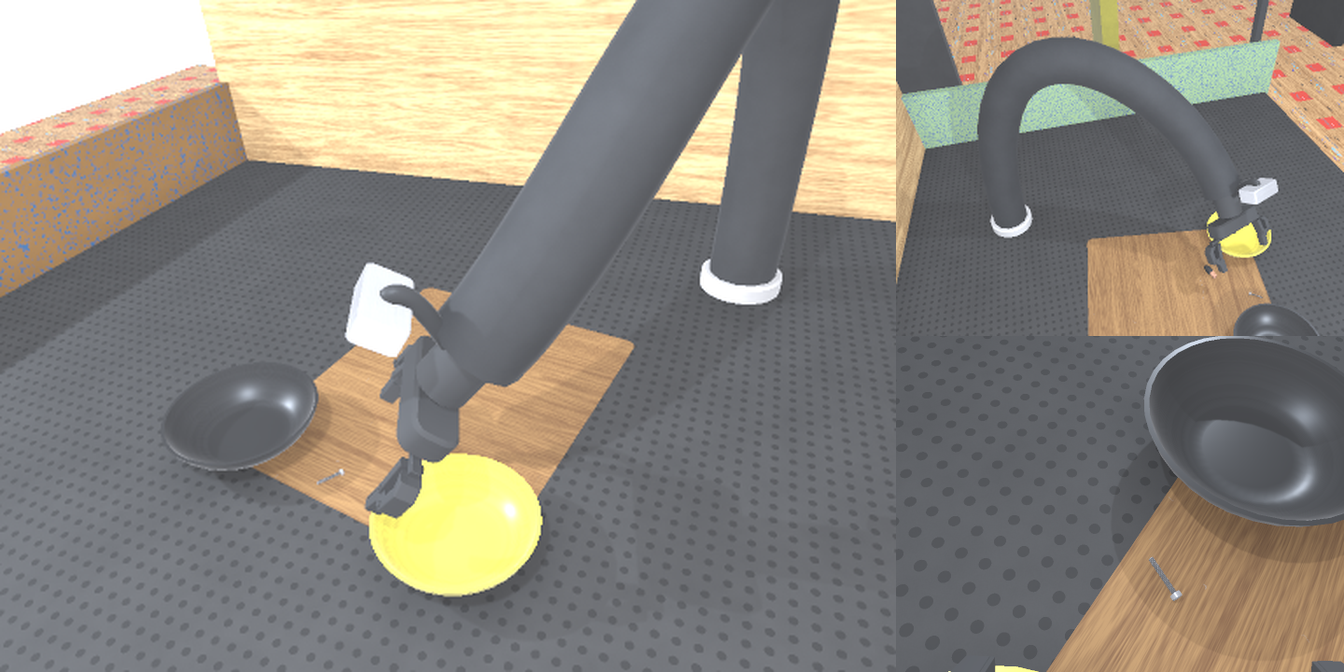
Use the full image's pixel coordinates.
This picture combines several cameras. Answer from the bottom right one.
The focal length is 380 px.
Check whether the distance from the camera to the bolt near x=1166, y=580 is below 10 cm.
no
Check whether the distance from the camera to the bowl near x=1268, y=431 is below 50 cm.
yes
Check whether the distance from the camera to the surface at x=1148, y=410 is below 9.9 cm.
no
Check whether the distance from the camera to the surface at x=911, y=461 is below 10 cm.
no
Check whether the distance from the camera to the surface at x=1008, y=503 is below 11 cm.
no
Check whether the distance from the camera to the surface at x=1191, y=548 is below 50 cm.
yes
